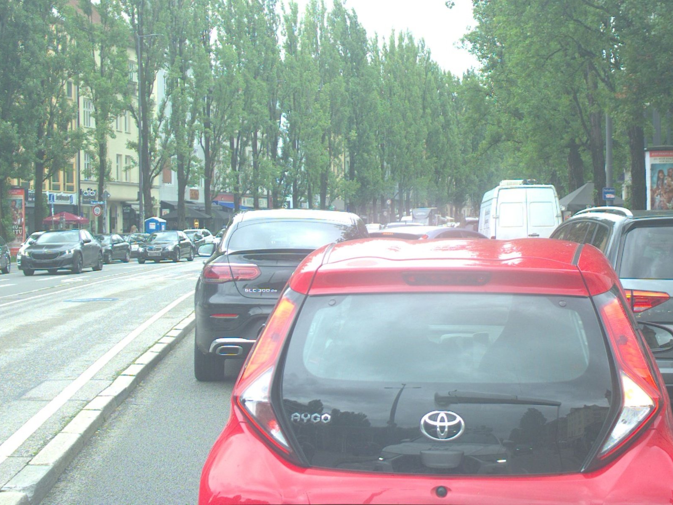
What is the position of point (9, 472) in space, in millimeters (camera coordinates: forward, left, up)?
(8117, 1844, -1229)

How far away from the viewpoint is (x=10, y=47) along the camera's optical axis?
243ft

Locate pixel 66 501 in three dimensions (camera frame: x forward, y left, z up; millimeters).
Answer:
(7803, 1460, -1341)

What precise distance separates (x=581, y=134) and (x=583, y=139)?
2.13 ft

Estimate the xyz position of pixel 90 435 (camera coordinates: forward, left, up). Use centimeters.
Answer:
(960, 164, -121)

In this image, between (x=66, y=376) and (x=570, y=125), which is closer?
(x=66, y=376)

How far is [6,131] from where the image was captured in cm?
7204

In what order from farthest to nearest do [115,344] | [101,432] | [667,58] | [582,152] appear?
1. [582,152]
2. [667,58]
3. [115,344]
4. [101,432]

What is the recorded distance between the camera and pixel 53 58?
74.1 metres

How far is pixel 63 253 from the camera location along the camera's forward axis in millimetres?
47829

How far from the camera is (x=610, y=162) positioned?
5328 centimetres

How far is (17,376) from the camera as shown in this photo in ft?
43.2

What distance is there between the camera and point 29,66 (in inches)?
2953

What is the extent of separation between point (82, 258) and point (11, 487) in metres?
40.8

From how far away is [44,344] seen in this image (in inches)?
646

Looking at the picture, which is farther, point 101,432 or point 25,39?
point 25,39

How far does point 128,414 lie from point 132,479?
2682 mm

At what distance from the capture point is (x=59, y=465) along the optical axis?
844 centimetres

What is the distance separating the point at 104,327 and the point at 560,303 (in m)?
15.0

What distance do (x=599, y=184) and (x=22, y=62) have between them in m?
32.8

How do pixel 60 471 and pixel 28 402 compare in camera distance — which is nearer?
pixel 60 471

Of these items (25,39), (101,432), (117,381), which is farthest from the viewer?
(25,39)

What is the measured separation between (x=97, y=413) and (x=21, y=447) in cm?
157
